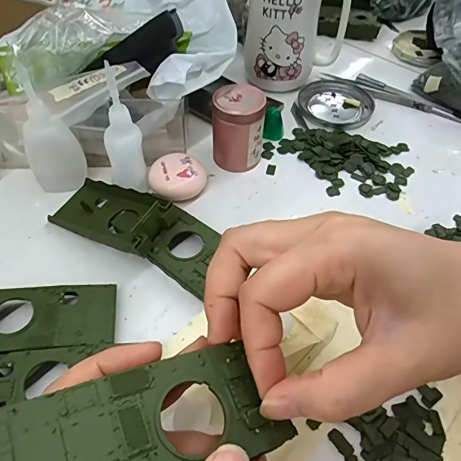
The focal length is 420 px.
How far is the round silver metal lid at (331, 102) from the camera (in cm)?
45.4
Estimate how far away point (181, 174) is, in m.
0.350
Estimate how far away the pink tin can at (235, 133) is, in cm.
37.2
